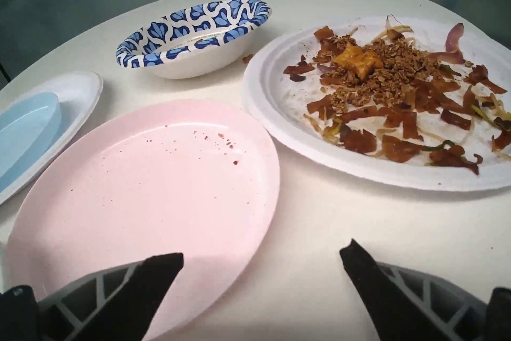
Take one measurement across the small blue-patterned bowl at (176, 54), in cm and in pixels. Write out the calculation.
Actual size ≈ 15.5 cm
Edge pixels: (120, 65), (269, 16)
Size in the image = √((269 − 120)² + (65 − 16)²) = 157 px
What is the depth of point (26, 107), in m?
0.292
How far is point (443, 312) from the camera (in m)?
0.066
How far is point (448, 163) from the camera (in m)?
0.144
